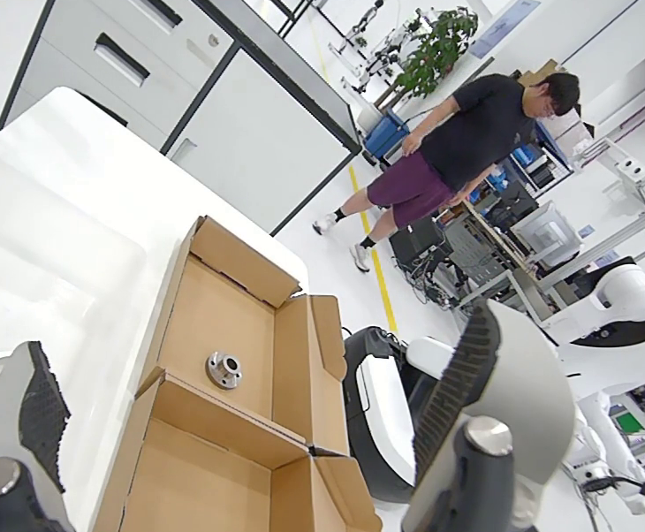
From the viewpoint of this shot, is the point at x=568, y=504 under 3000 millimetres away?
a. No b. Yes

a

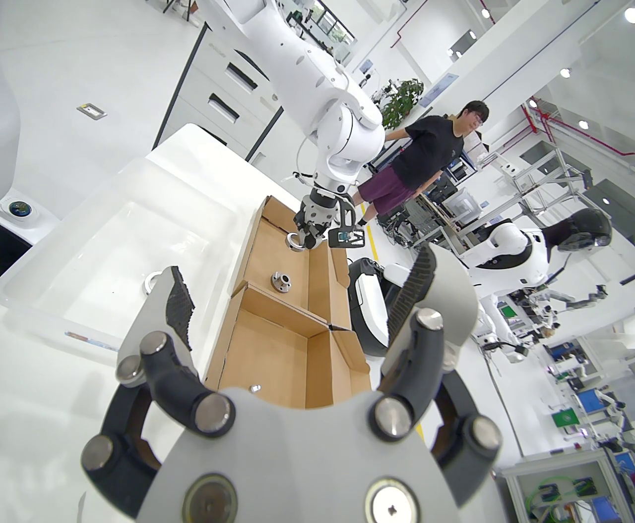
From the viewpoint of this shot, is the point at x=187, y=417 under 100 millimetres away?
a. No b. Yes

b

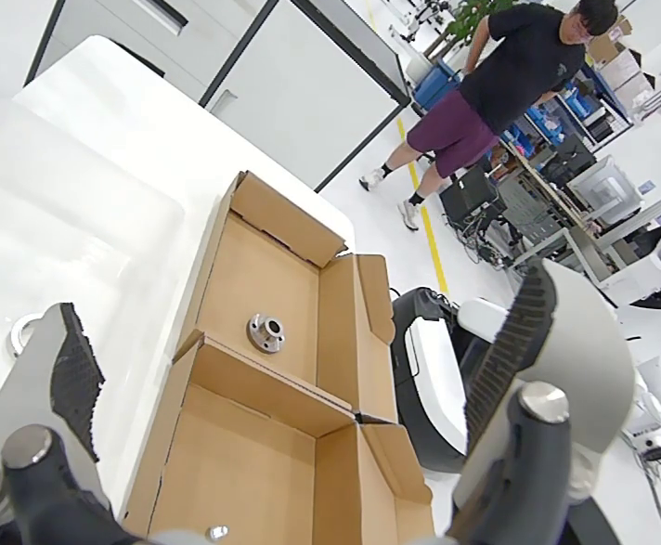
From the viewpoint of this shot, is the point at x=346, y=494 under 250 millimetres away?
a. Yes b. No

b

